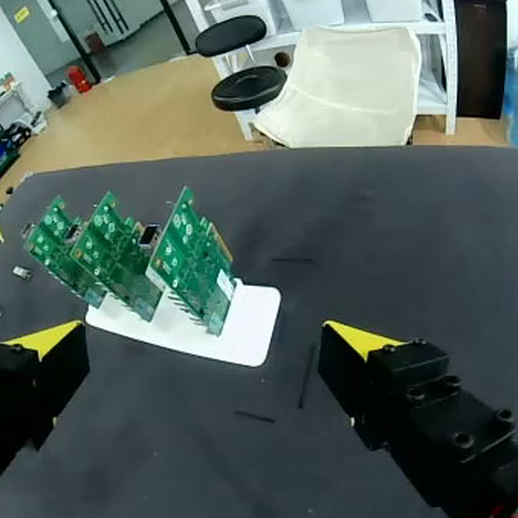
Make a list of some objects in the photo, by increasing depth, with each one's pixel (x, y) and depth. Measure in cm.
green circuit board: [190, 260]; 22.1 cm
green circuit board: [115, 248]; 25.6 cm
green circuit board: [49, 240]; 27.4 cm
white plastic stand: [245, 338]; 27.5 cm
beige cloth chair: [343, 87]; 107.1 cm
black round stool: [249, 87]; 115.5 cm

